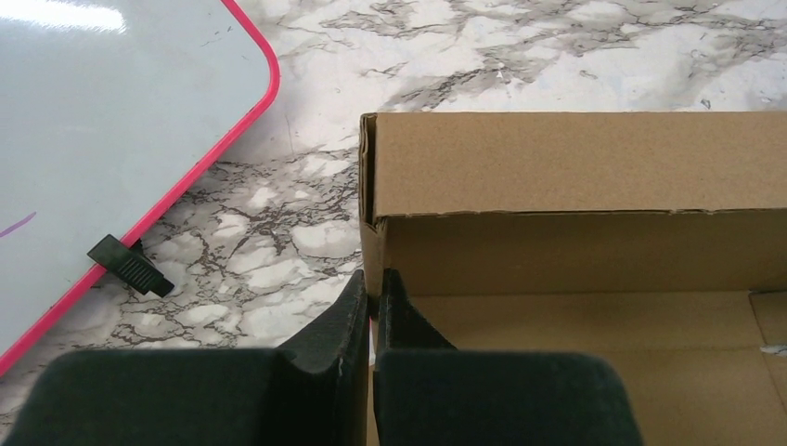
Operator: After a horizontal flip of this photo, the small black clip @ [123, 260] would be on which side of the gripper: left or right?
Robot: right
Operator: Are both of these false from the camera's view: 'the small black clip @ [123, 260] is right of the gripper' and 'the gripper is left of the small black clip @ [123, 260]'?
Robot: yes
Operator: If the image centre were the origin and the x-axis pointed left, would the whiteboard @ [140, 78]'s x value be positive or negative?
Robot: positive
